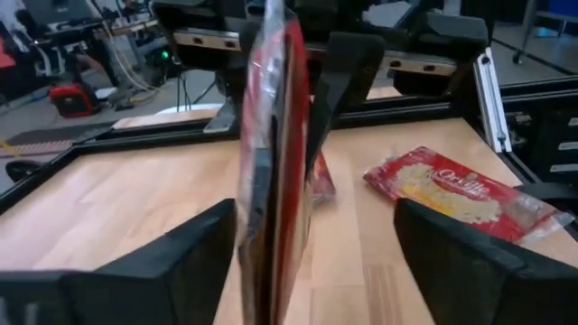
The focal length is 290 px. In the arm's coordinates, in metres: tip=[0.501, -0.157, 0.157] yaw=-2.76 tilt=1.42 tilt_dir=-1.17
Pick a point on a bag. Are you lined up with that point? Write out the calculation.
Bag: at (275, 162)
Spot straight below the gripper: below the picture
Gap right in the picture ≈ -0.009 m
Gap up in the picture ≈ -0.025 m (measured parallel to the ground, though from here the point appears above the landing spot)
Picture right, in the arm's axes = (cos(yaw), sin(yaw)) = (cos(-2.76), sin(-2.76)) = (-0.928, -0.372)
Picture up, in the arm's axes = (-sin(yaw), cos(yaw)) = (0.372, -0.928)
Move = gap right · picture right + gap up · picture up = -0.009 · (-0.928, -0.372) + (-0.025) · (0.372, -0.928) = (-0.001, 0.027) m
Target = tip + move = (0.501, -0.157) + (-0.001, 0.027) = (0.500, -0.130) m
Distance to move = √((-0.001)² + 0.027²) = 0.027 m
Lined up (within 0.02 m)? 0.027 ≥ 0.02, so no
